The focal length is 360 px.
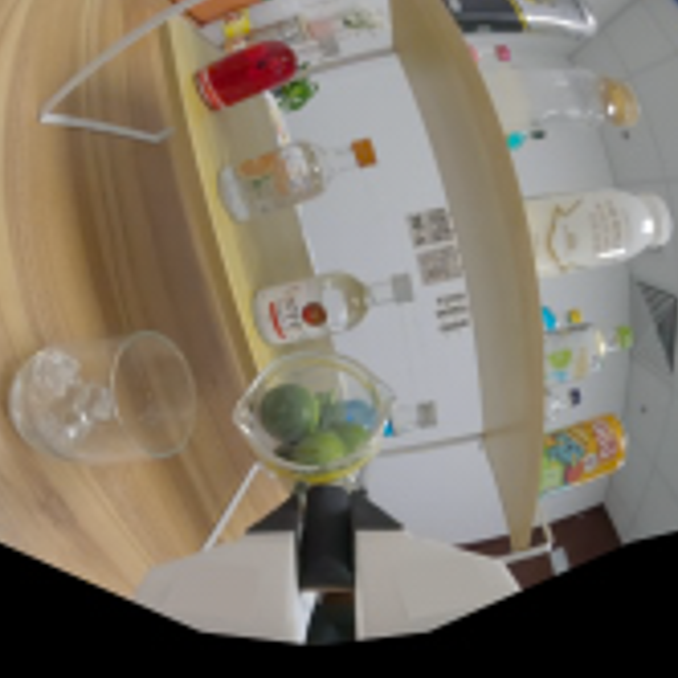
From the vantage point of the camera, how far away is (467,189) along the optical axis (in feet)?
0.786

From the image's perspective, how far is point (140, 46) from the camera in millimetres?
313

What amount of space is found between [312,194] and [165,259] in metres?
0.250

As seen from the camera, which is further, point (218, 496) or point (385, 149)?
point (385, 149)

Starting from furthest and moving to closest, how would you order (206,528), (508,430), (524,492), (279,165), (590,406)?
(590,406) > (206,528) > (508,430) > (524,492) > (279,165)

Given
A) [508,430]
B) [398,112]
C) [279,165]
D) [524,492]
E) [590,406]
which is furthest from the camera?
[590,406]

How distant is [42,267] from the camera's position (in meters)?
0.203

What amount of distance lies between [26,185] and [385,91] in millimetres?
2009

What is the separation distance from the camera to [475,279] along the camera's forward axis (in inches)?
11.77

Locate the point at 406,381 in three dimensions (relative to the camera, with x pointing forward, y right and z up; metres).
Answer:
(2.183, 0.420, -0.268)

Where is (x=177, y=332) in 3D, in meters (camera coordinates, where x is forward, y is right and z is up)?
(0.376, -0.182, 0.006)

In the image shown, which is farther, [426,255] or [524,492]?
[426,255]

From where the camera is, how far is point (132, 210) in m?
0.320

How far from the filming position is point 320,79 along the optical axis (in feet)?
5.476

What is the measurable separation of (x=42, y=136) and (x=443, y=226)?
1.924 meters

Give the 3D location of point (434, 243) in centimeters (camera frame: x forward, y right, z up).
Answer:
(189.5, 54.1, 53.0)

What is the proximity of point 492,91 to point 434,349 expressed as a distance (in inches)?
78.74

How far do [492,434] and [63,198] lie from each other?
48.0 cm

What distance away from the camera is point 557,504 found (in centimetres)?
238.3

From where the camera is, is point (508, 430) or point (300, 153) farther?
point (508, 430)

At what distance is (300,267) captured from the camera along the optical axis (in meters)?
0.341

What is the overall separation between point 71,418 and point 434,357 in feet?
6.881

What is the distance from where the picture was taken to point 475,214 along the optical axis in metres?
0.237
